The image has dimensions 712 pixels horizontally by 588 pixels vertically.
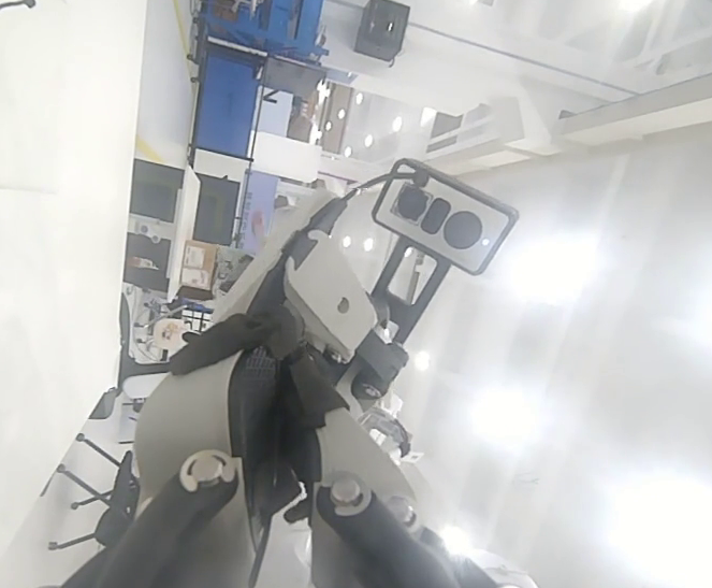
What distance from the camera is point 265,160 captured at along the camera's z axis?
20.587 ft

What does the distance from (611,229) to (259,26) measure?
393.3 cm

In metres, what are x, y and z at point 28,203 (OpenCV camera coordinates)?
(-0.236, -0.062, 0.327)

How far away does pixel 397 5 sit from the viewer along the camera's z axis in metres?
5.21

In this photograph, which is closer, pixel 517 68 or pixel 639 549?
pixel 639 549

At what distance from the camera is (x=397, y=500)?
87 millimetres

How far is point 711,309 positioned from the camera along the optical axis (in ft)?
13.30

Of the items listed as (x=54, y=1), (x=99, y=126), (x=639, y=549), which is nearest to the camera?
(x=54, y=1)

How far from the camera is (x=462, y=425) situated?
18.154ft

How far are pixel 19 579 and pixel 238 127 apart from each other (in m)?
4.90

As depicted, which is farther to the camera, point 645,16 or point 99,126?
point 645,16

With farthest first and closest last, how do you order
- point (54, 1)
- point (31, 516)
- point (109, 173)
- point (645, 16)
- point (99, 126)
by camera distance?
point (645, 16)
point (31, 516)
point (109, 173)
point (99, 126)
point (54, 1)

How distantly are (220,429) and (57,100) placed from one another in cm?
38.2

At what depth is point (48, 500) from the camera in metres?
2.47

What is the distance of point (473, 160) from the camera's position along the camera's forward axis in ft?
21.34

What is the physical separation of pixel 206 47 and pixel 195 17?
270mm

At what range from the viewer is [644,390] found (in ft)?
13.78

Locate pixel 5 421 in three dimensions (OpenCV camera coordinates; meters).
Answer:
(-0.260, 0.095, 0.310)

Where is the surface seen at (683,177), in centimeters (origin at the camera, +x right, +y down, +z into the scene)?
(260.7, -85.5, 456.1)

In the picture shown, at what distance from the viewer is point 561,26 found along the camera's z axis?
17.941 ft

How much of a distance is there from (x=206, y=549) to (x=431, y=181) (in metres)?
0.21

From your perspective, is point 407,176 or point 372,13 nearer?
point 407,176

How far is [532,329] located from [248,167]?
145.79 inches
